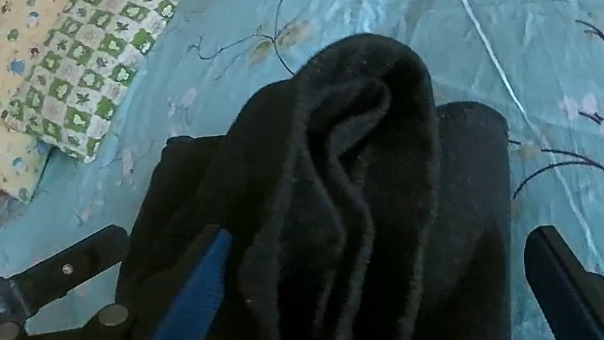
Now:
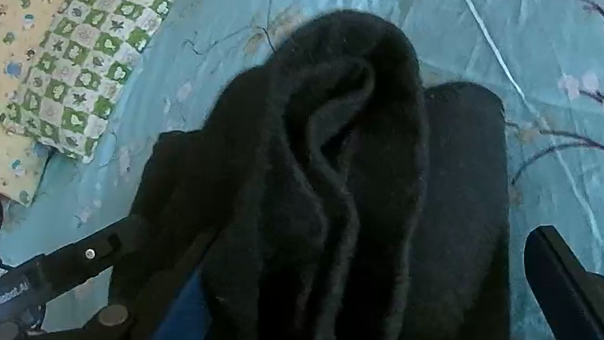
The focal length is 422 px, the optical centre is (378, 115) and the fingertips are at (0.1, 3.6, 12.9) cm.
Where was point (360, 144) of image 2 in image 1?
[373, 157]
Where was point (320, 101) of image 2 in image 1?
[338, 117]
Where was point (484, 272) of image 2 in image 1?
[487, 279]
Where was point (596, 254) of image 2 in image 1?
[590, 265]
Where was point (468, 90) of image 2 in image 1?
[475, 110]
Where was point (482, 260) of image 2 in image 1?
[486, 268]
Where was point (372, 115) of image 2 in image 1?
[386, 131]
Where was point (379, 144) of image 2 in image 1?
[393, 159]
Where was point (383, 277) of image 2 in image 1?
[397, 282]
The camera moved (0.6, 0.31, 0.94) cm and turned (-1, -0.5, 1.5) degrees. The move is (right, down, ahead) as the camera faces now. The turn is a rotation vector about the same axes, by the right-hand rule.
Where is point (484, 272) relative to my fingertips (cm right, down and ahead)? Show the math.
Match in image 1: (487, 279)
Lens distortion: too large to triangulate
Estimated depth ~ 11.0 cm
Right of the camera ~ 3.0 cm
Down from the camera ~ 4.4 cm
Offset = (right, down, depth) - fingertips = (3.0, 4.4, 11.0) - (0.1, 3.6, 12.9) = (2.9, 0.8, -1.9) cm
Between the fingers? maybe
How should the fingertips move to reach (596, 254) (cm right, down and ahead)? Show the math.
Match in image 1: (590, 265)
Lens distortion: too large to triangulate
Estimated depth ~ 11.7 cm
Right of the camera ~ 7.0 cm
Down from the camera ~ 4.5 cm
Offset = (right, down, depth) - fingertips = (7.0, 4.5, 11.7) - (0.1, 3.6, 12.9) = (6.9, 0.9, -1.2) cm
Between the fingers? no
